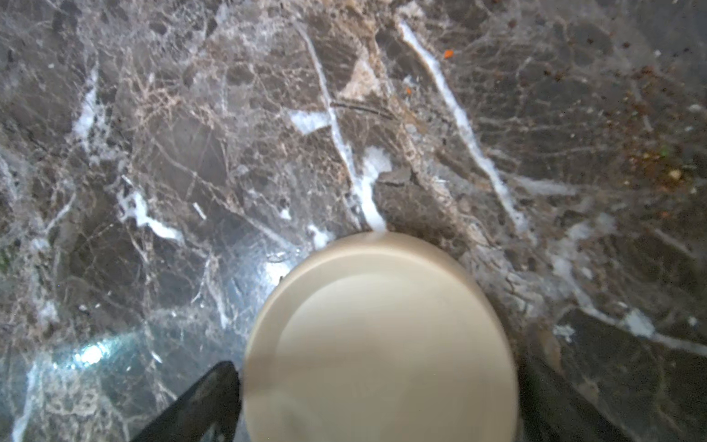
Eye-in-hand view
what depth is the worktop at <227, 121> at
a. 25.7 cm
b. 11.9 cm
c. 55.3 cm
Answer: b.
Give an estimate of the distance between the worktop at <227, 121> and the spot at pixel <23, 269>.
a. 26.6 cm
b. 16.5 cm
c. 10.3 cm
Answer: c.
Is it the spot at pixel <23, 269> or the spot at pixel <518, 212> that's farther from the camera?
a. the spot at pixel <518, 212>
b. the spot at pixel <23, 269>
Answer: b.
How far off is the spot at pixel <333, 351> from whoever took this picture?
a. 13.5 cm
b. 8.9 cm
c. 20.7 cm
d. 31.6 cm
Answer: b.
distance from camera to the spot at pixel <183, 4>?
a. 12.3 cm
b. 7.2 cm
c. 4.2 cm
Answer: a.
